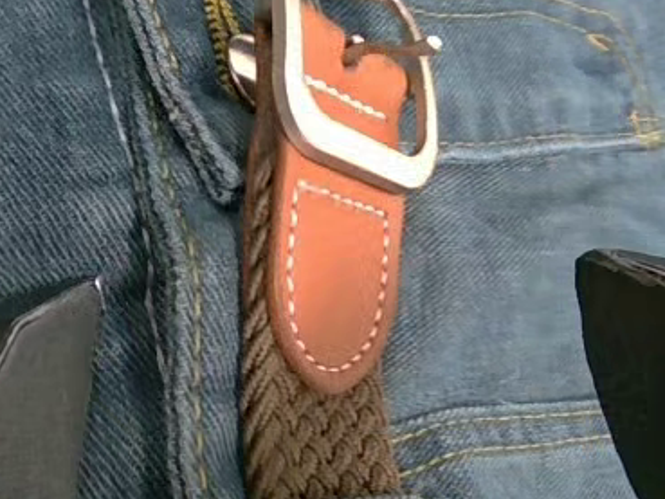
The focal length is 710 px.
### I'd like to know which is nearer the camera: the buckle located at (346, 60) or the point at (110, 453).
the point at (110, 453)

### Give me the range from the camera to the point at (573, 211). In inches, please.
6.9 inches

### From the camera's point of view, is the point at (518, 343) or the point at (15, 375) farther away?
the point at (518, 343)

